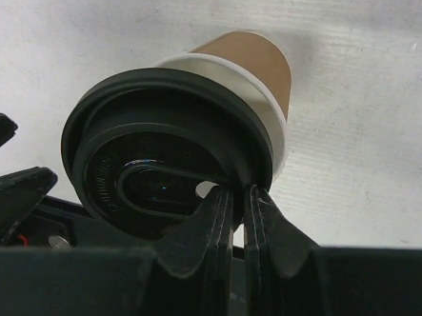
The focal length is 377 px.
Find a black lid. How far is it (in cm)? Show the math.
Location: (161, 157)
Opposite edges: (73, 186), (248, 105)
Size in the image = sqrt((248 - 73)^2 + (186 - 105)^2) = 193 px
Real size: about 7.7 cm
Distance from the camera = focal length * real size / size in the image = 377 * 7.7 / 193 = 15.0 cm
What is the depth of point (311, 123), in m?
0.28
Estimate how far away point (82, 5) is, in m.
0.28
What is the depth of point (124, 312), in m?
0.03
